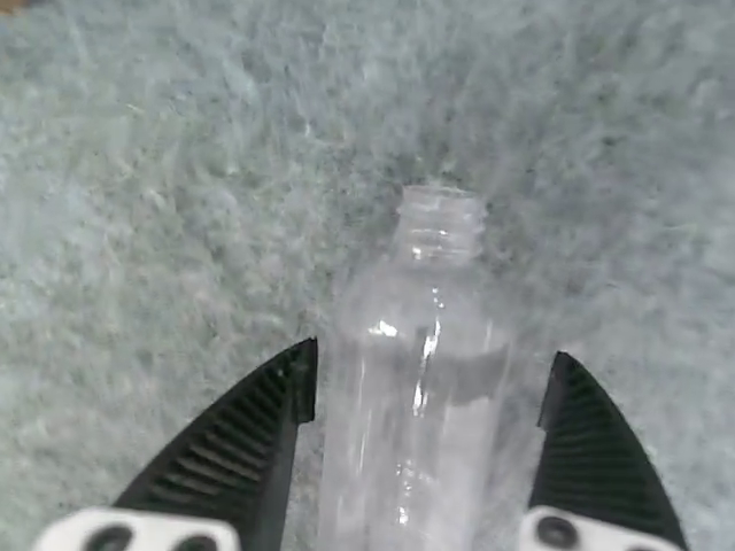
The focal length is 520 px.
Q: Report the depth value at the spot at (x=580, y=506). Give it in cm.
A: 8.2 cm
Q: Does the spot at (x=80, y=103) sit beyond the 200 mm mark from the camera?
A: No
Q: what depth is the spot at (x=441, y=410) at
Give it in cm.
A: 14.7 cm
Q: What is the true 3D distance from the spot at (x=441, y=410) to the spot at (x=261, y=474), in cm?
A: 7.0 cm
